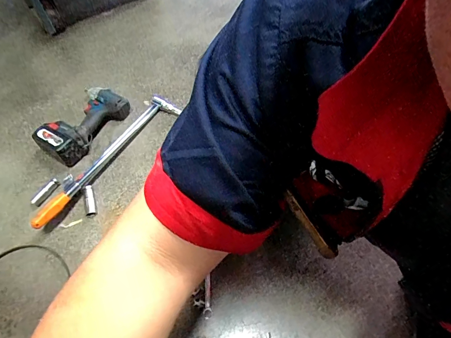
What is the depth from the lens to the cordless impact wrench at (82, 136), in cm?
90.2
